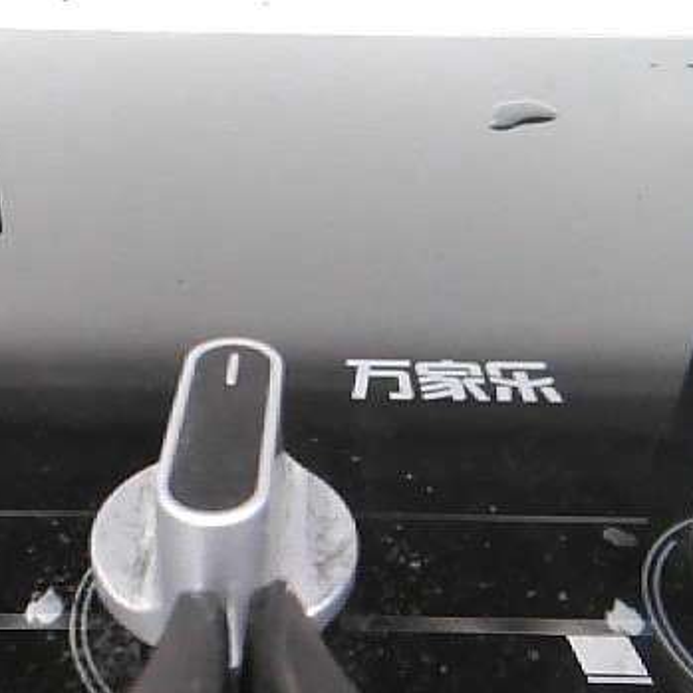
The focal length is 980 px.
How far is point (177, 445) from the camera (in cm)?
14.1
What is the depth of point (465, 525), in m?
0.188
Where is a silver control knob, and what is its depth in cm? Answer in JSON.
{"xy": [227, 517], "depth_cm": 12.9}
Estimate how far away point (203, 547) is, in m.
0.130
